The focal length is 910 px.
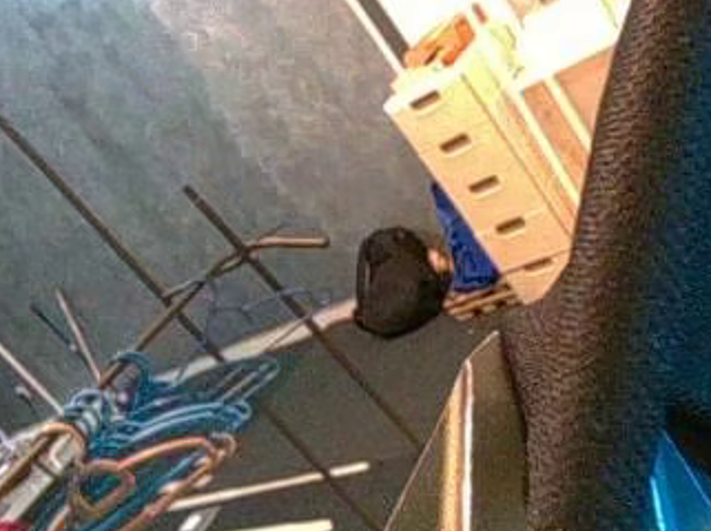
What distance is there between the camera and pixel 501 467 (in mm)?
76

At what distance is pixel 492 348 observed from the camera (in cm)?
9.0

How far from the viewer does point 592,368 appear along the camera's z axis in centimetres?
6.3

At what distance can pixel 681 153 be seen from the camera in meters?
0.062

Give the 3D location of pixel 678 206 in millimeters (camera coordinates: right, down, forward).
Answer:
(23, -4, 62)

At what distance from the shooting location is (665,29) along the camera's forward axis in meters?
0.064

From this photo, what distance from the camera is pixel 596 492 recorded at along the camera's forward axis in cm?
6.2

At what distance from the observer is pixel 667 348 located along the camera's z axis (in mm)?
63

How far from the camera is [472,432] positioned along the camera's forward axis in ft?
0.262

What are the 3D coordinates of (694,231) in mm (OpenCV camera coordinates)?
(24, -2, 62)

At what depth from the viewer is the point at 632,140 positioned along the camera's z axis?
6.4cm

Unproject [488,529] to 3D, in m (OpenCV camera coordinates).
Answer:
(0.010, 0.021, 0.070)
